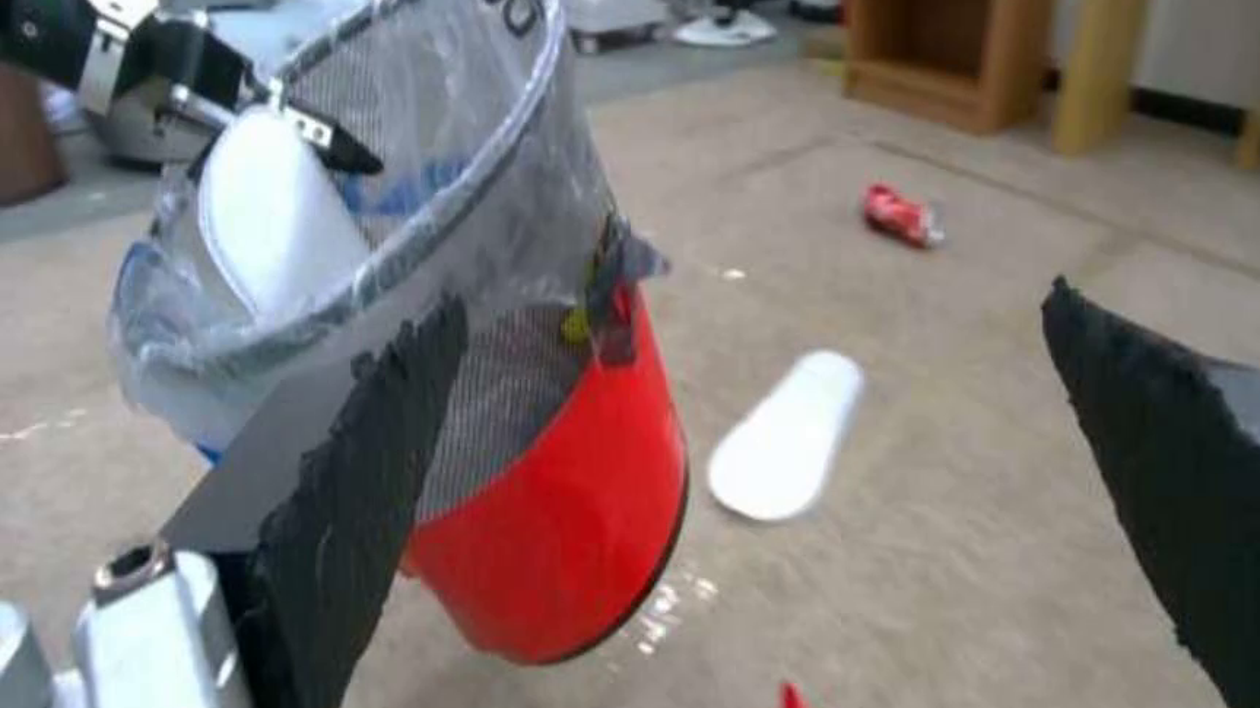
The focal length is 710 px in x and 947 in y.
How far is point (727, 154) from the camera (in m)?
1.512
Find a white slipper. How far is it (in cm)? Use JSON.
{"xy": [771, 464], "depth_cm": 72.5}
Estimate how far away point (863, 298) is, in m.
1.017
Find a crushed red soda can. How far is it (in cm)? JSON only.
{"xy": [913, 221], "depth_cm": 114.6}
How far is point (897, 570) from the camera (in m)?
0.628
